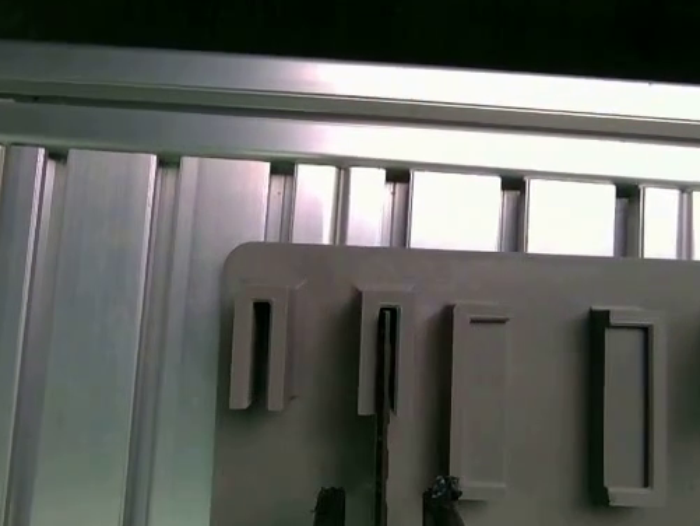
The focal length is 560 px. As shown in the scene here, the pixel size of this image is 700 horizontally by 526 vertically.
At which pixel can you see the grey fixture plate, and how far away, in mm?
[531,276], 183 mm

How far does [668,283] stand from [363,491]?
121 millimetres

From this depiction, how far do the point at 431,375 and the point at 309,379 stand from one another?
3.9cm

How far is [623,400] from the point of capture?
173 millimetres

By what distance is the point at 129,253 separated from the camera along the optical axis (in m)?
0.18

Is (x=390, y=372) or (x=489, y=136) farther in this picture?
(x=489, y=136)

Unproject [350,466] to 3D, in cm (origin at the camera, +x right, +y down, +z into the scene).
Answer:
(0.0, 6.5, 17.8)

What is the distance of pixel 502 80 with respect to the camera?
191mm

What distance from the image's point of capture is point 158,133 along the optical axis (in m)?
0.19

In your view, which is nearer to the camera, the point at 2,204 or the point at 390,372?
the point at 390,372

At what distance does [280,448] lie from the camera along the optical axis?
17.8 cm

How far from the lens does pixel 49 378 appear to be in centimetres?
18.2

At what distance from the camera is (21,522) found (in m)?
0.18

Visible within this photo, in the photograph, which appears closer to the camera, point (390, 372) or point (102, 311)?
point (390, 372)

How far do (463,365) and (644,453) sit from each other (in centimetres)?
6.2

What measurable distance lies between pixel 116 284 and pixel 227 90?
0.08 metres

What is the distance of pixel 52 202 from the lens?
18.6 centimetres

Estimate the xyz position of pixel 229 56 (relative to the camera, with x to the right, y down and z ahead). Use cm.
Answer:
(-4.1, -7.1, 18.8)
